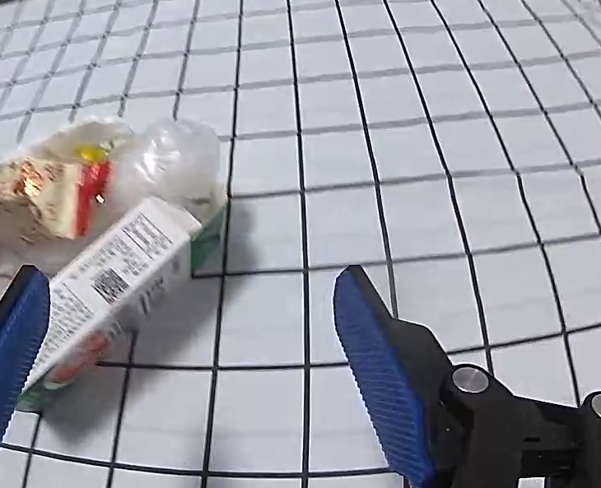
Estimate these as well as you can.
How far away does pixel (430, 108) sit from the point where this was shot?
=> The camera is 292 mm from pixel (430, 108).
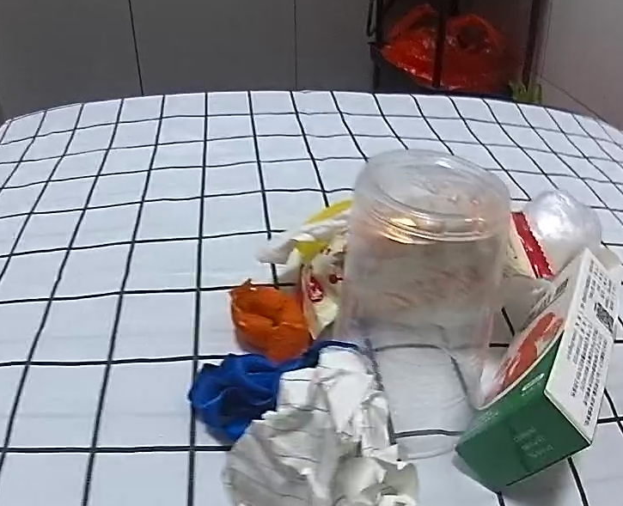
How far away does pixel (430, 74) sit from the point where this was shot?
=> The camera is 869 mm from pixel (430, 74).
